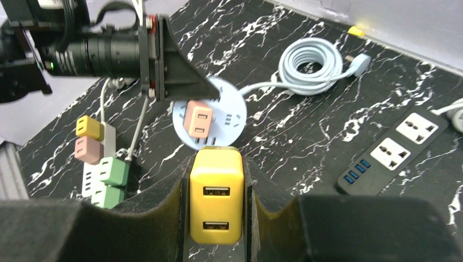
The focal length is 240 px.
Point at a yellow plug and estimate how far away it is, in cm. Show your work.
Position in the image: (217, 173)
Opposite edges: (189, 195), (243, 195)
Size in the image = 243 - 189 = 54 px
Physical size: about 2.5 cm
Distance from the camera = focal length * physical size / size in the image = 240 * 2.5 / 54 = 11.1 cm
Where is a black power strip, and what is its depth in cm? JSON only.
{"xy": [420, 125], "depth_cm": 31.4}
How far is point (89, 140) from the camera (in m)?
0.441
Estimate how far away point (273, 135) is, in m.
0.418
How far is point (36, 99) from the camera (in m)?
0.589
